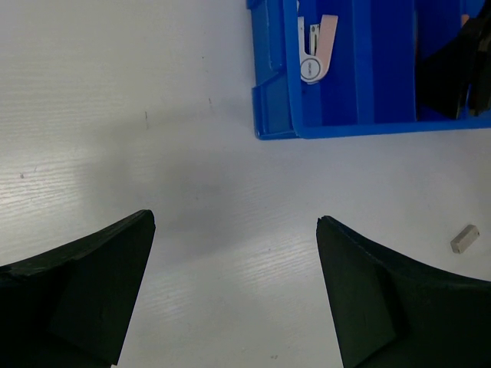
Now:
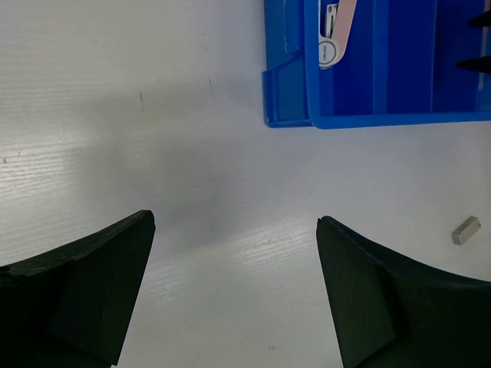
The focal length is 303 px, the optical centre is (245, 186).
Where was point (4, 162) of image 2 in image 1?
[22, 177]
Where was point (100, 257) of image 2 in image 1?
on the gripper
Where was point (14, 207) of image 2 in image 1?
[29, 218]
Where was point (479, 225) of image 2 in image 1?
[477, 233]
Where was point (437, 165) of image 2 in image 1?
[432, 175]
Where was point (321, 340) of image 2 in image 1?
[324, 349]
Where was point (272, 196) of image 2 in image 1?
[271, 207]
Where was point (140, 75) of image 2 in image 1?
[145, 96]
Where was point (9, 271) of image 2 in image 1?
on the gripper
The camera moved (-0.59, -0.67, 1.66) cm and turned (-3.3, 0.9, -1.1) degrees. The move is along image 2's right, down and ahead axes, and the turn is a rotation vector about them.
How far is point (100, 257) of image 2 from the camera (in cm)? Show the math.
Same point in image 1: it moves with the camera, so can't triangulate
Estimated depth ≈ 9.7 cm
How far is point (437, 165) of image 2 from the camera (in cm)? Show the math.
Same point in image 1: (432, 175)
Lens distortion: small
Without the rotation = (432, 175) rotated by (3.3, -0.9, 1.1) degrees = (426, 161)
Parallax in x = 426 - 437 = -11 px
Pixels from centre = 426 - 245 = 181 px
Depth = (focal length * move right - pixels from centre * move ahead) / parallax = (303 * (-0.59) - 181 * 1.66) / (-11) = (-178.77 - 300.46) / (-11) = -479.23 / (-11) = 43.6 cm
